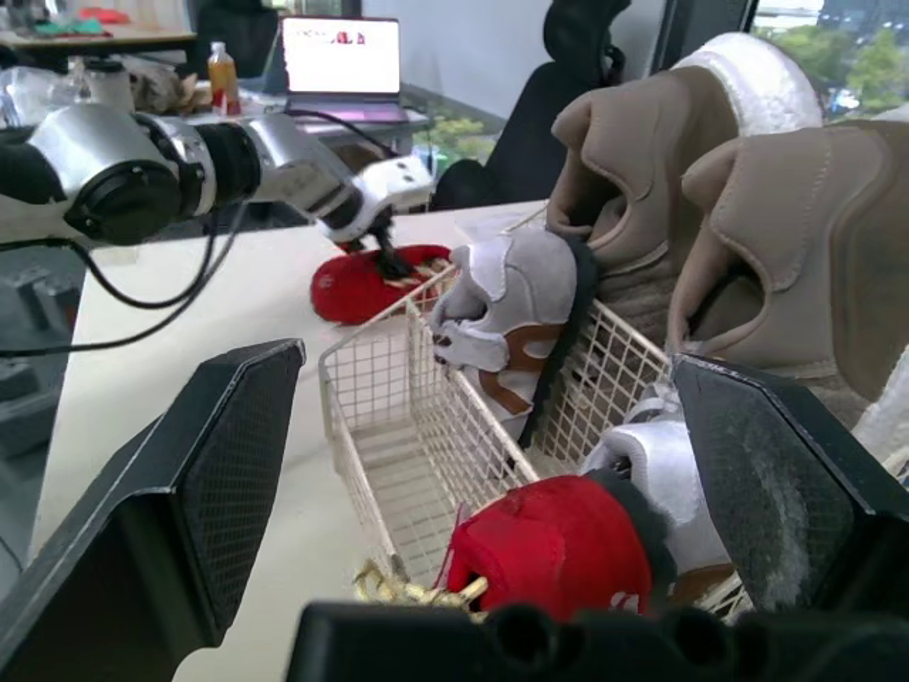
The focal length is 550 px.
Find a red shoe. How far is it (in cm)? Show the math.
Location: (557, 547)
Edges: (452, 548), (644, 548)
Size in the image = 644 - 452 = 192 px
Physical size ≈ 6.4 cm
Depth = focal length * physical size / size in the image = 550 * 6.4 / 192 = 18.3 cm
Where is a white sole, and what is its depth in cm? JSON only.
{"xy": [771, 95], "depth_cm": 24.4}
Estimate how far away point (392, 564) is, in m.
0.241
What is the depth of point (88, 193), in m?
0.314
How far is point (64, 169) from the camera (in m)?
0.311
